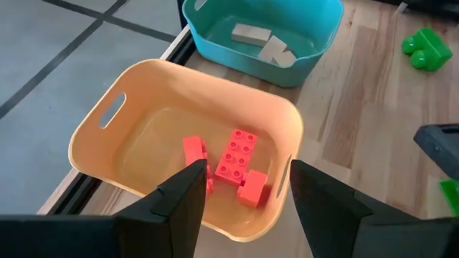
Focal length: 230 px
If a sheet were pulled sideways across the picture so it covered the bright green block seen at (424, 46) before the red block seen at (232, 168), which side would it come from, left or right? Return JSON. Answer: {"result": "right"}
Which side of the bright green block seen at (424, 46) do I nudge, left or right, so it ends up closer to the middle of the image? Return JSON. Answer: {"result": "right"}
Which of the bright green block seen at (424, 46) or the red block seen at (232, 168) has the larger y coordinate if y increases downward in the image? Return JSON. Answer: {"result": "the red block"}
